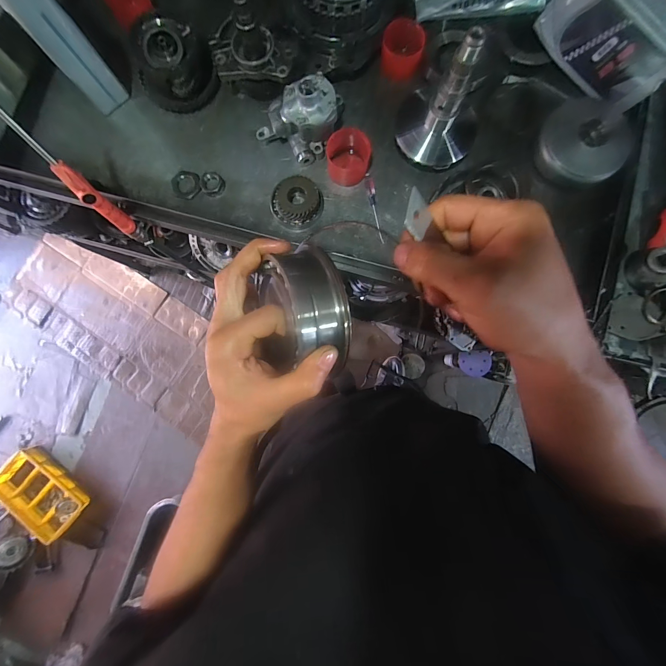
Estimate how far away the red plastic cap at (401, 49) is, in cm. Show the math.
Opposite edges: (403, 17), (403, 80)
Actual size ~ 10.1 cm
Apparent size = 80 - 17 = 63 px
Focal length ~ 320 px
Distance = focal length * actual size / apparent size = 320 * 10.1 / 63 = 51.3 cm
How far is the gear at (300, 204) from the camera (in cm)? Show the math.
Opposite edges: (270, 201), (323, 201)
Actual size ~ 8.4 cm
Apparent size = 323 - 270 = 53 px
Distance = focal length * actual size / apparent size = 320 * 8.4 / 53 = 50.7 cm
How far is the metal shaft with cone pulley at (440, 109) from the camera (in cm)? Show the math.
Opposite edges: (466, 32), (451, 166)
Actual size ~ 19.2 cm
Apparent size = sqrt((466 - 451)**2 + (166 - 32)**2) = 135 px
Distance = focal length * actual size / apparent size = 320 * 19.2 / 135 = 45.5 cm
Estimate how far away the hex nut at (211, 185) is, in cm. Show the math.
Opposite edges: (200, 183), (225, 183)
Actual size ~ 4.0 cm
Apparent size = 225 - 200 = 25 px
Distance = focal length * actual size / apparent size = 320 * 4.0 / 25 = 51.2 cm
